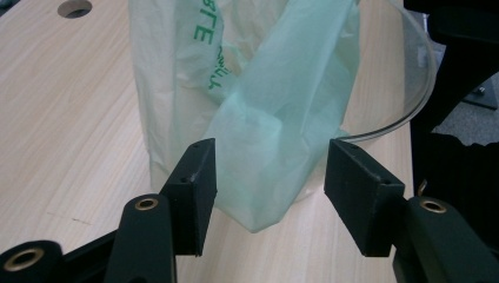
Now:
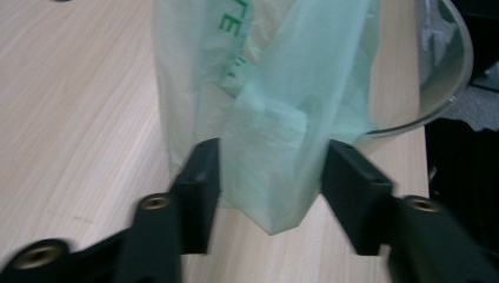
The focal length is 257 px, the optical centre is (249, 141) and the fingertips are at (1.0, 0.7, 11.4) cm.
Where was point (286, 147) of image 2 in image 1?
[264, 151]
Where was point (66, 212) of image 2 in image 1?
[65, 214]
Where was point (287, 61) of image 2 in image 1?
[268, 74]
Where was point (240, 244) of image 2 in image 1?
[230, 248]
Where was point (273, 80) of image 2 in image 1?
[254, 90]
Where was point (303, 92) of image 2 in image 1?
[280, 101]
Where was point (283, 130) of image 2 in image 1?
[261, 135]
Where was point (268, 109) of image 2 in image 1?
[248, 115]
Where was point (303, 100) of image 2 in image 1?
[280, 109]
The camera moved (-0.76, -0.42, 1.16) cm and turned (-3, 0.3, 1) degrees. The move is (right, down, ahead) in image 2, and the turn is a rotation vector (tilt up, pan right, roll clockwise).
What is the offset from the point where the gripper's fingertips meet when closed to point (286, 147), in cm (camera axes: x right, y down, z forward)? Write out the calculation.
Same point in image 1: (264, 151)
Lens distortion: small
With the camera's turn undone = (264, 151) rotated by (3, -0.3, -1) degrees = (263, 137)
Parallax in x = 263 − 286 = -23 px
Pixels from centre = 263 − 249 = 14 px
Depth = (focal length × move right − pixels from centre × move ahead) ÷ parallax = (257 × (-0.76) − 14 × 1.16) ÷ (-23) = (-195.32 − 16.24) ÷ (-23) = -211.56 ÷ (-23) = 9.2 cm
Right of the camera = (x − centre x) × depth ÷ focal length = (286 − 249) × 9.2 ÷ 257 = 1.3 cm
Down from the camera = (y − centre y) × depth ÷ focal length = (147 − 141) × 9.2 ÷ 257 = 0.2 cm
From the fingertips = (right, down, depth) − fingertips = (1.3, 0.2, 9.2) − (1.0, 0.7, 11.4) = (0.3, -0.5, -2.2) cm
Between the fingers? maybe
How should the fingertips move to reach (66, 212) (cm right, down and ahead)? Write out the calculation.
Same point in image 1: (65, 214)
Lens distortion: small
With the camera's turn undone = (65, 214) rotated by (3, -0.3, -1) degrees = (67, 203)
Parallax in y = 203 − 212 = -9 px, too small to triangulate
Depth ≈ 23.7 cm
Right of the camera ≈ -17.1 cm
Down from the camera ≈ 6.6 cm
From the fingertips = (right, down, depth) − fingertips = (-17.1, 6.6, 23.7) − (1.0, 0.7, 11.4) = (-18.1, 5.9, 12.3) cm
Between the fingers? no
